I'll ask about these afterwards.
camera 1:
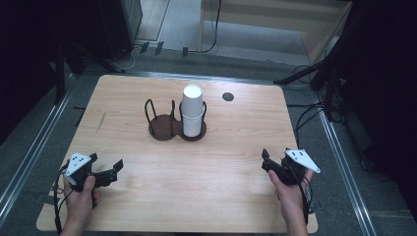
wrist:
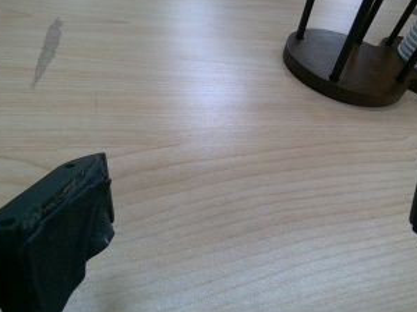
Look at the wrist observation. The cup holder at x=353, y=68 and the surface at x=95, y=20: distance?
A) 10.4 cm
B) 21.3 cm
B
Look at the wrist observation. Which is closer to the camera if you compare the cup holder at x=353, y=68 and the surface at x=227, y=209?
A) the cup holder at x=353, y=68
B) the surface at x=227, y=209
B
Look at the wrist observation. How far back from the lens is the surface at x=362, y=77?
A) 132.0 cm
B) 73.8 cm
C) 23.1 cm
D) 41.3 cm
C
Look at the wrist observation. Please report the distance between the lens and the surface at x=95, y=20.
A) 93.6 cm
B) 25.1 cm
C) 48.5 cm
B
